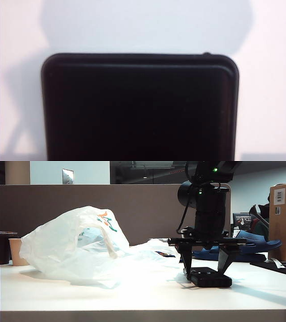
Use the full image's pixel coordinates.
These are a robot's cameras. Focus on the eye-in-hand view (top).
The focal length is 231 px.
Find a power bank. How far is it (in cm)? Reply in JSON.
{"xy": [139, 129], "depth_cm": 8.2}
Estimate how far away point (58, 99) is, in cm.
8.1
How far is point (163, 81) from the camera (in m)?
0.079
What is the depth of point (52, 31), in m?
0.092
